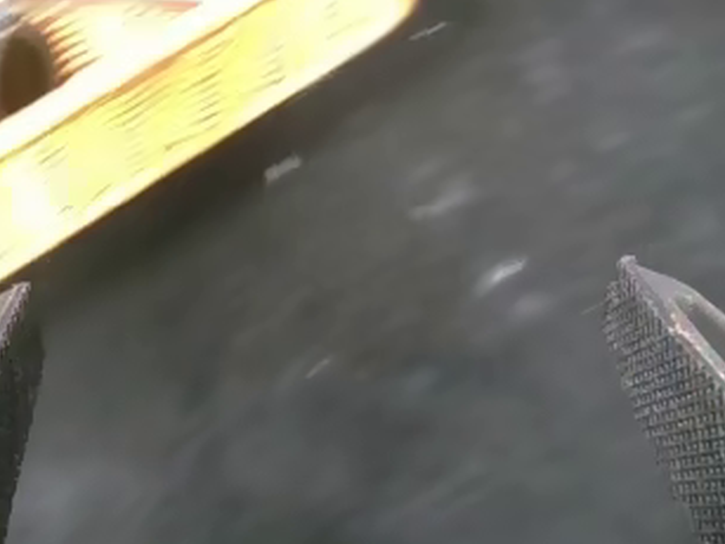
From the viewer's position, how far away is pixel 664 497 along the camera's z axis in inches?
10.18

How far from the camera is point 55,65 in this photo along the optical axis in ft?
0.859

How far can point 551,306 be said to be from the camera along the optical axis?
28.3cm

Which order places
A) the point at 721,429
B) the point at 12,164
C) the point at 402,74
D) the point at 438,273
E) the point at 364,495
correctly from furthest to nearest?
the point at 402,74, the point at 438,273, the point at 364,495, the point at 12,164, the point at 721,429

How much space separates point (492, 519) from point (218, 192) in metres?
0.151

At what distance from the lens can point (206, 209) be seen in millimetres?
283

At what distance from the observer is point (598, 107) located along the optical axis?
0.321m

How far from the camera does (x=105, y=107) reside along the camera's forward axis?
23.7cm

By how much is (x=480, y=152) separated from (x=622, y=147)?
5.5 cm

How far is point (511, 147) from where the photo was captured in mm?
309

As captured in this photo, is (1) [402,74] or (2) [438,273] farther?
(1) [402,74]

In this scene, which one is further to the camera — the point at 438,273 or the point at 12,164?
the point at 438,273

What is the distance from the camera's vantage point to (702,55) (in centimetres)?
33.7

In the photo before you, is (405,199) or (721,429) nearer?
(721,429)

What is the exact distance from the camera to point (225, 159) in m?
0.293

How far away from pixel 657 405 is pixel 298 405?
0.160 metres

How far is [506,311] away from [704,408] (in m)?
0.181

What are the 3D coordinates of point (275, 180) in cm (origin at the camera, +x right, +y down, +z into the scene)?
(-3.4, -3.4, 29.2)

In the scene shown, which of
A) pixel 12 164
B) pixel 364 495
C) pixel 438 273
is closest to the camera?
pixel 12 164

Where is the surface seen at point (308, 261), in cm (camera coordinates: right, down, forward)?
(-2.1, -0.4, 28.0)

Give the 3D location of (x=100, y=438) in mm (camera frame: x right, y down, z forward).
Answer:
(-88, 56, 244)

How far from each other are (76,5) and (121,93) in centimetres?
8.7
